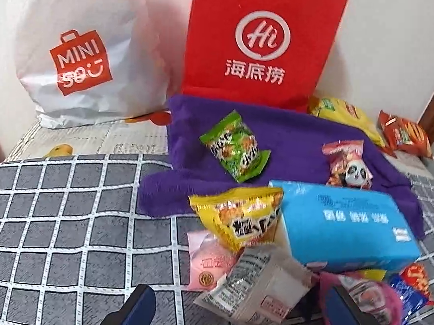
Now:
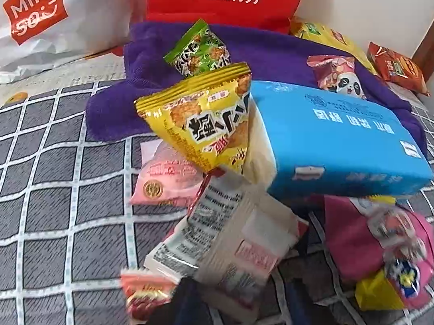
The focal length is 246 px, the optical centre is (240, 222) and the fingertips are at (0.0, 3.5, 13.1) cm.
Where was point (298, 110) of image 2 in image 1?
[311, 212]
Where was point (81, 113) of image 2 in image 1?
[129, 185]
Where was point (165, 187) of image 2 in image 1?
[215, 277]
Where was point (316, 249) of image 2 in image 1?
[317, 317]
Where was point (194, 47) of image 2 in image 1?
[228, 136]
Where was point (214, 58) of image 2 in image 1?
[245, 148]
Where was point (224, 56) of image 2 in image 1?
[253, 145]
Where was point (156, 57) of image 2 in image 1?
[193, 139]
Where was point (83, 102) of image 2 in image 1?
[130, 173]
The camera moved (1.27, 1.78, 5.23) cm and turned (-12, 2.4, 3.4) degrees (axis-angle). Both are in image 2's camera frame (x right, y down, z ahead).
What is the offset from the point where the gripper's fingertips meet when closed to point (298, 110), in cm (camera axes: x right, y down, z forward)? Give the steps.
Match in image 1: (311, 212)
Lens distortion: too large to triangulate
Depth ≈ 13.9 cm
Right of the camera ≈ 3.6 cm
Down from the camera ≈ -7.0 cm
Offset = (right, down, depth) − fingertips = (3.6, -7.0, 13.9) − (0.0, 3.5, 13.1) = (3.6, -10.5, 0.8) cm
If I closed now, would that point be between the fingertips? no
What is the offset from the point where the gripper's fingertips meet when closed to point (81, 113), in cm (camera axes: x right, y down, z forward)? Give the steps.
Match in image 1: (129, 185)
Lens distortion: too large to triangulate
Depth ≈ 17.2 cm
Right of the camera ≈ -14.5 cm
Down from the camera ≈ -9.9 cm
Offset = (right, down, depth) − fingertips = (-14.5, -9.9, 17.2) − (0.0, 3.5, 13.1) = (-14.5, -13.4, 4.1) cm
If I closed now, would that point be between the fingertips? no
